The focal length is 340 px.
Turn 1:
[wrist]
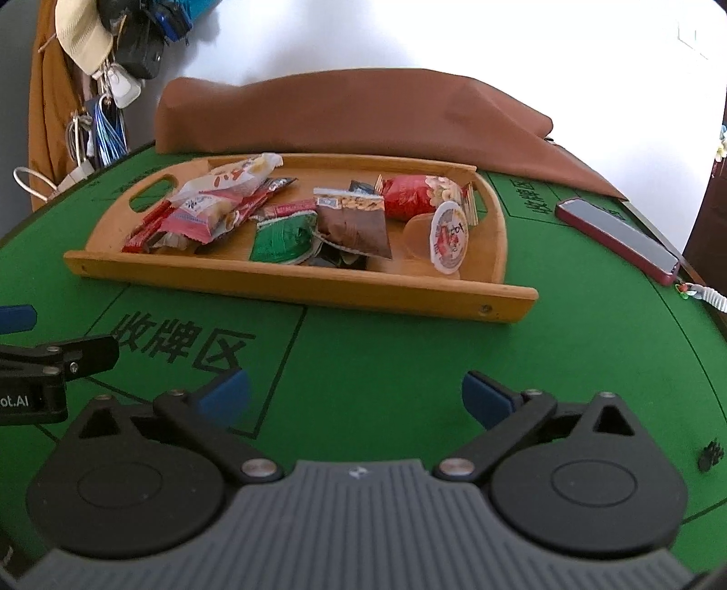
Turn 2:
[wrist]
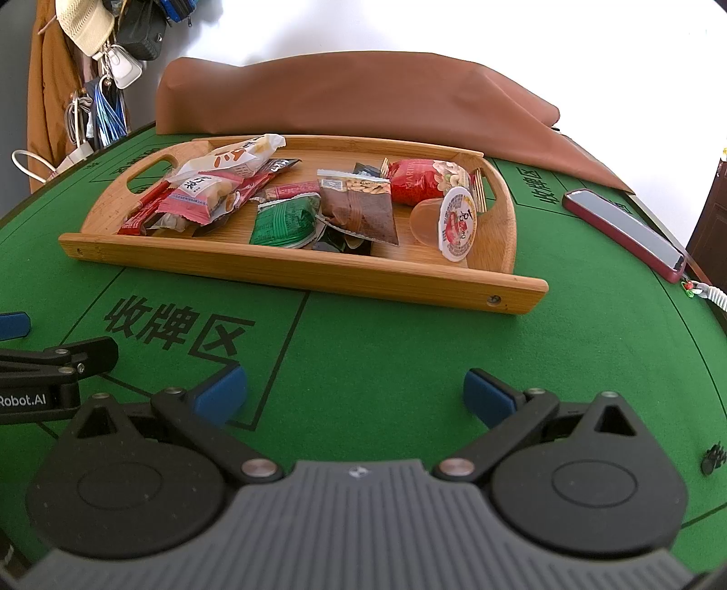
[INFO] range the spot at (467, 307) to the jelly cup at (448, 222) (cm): 5.3
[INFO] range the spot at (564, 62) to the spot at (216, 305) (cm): 103.4
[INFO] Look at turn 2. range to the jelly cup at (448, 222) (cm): 19.8
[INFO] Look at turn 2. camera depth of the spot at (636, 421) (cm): 6.1
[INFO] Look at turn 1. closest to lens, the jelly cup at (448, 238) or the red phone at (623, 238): jelly cup
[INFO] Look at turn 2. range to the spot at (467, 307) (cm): 19.2
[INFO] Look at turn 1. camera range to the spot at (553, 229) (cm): 31.2
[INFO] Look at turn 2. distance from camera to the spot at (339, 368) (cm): 16.4
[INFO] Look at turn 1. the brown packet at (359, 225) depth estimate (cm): 22.2
